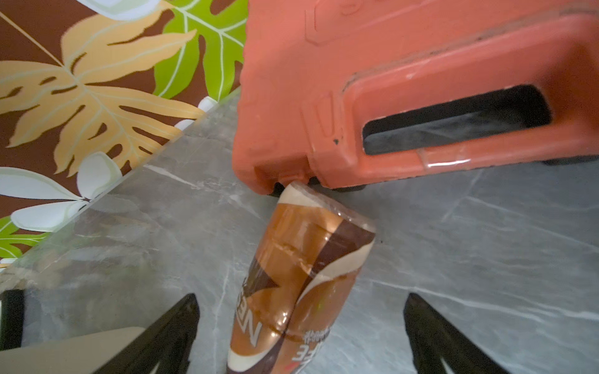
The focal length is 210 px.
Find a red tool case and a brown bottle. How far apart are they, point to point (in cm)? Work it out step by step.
Red tool case: pixel (405, 81), depth ≈ 11.3 cm
Brown bottle: pixel (301, 284), depth ≈ 9.9 cm
Difference in the image plane ≈ 11.2 cm
Depth difference = 11.3 - 9.9 = 1.4 cm
Straight-line distance = √(difference in the image plane² + depth difference²) = √(11.2² + 1.4²) = 11.3 cm
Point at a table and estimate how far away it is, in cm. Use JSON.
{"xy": [469, 259], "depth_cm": 12.4}
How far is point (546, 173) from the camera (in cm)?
12.1
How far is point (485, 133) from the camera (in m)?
0.137
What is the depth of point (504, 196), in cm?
12.6
